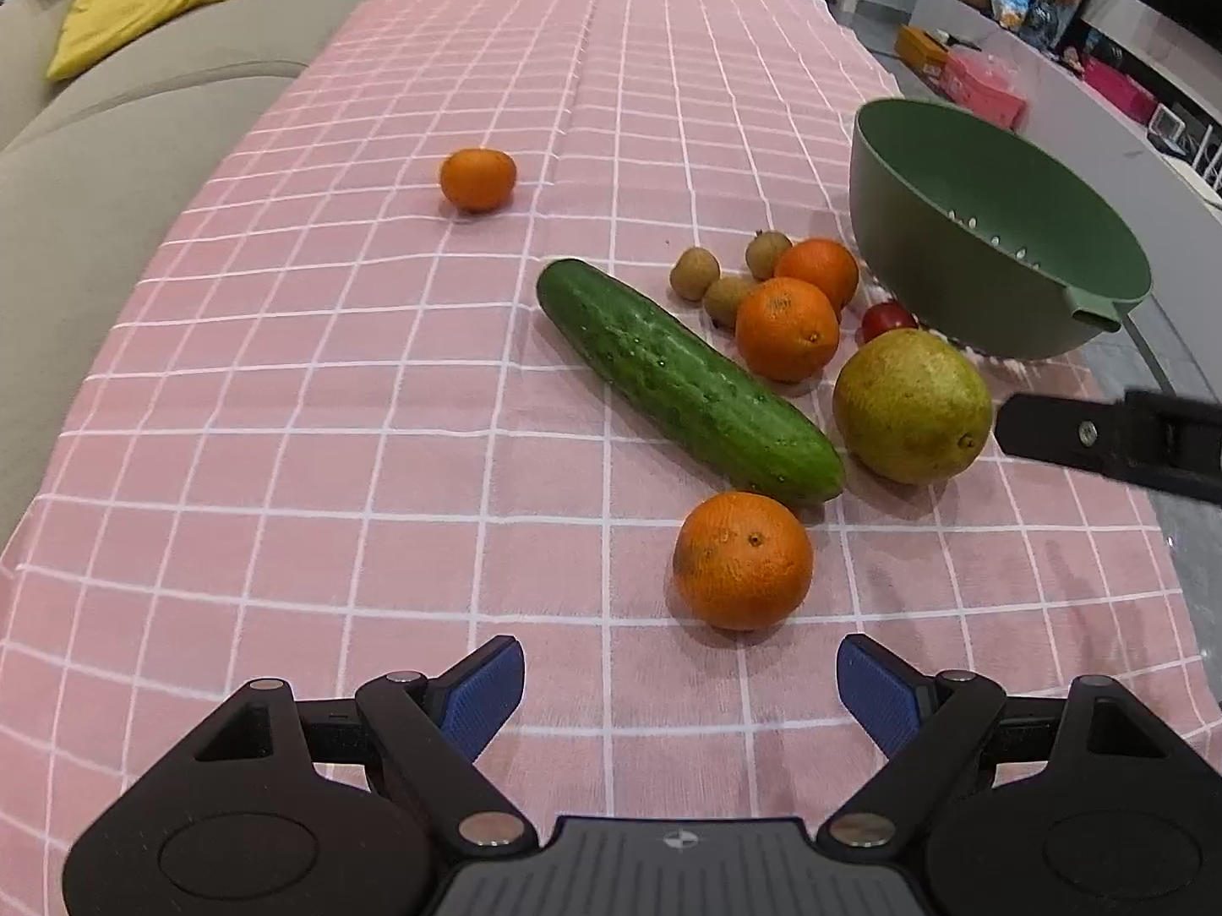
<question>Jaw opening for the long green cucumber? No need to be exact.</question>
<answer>4 cm</answer>
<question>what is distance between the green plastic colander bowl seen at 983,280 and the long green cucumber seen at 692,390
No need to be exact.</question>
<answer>15 cm</answer>
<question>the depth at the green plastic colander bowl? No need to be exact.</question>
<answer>26 cm</answer>
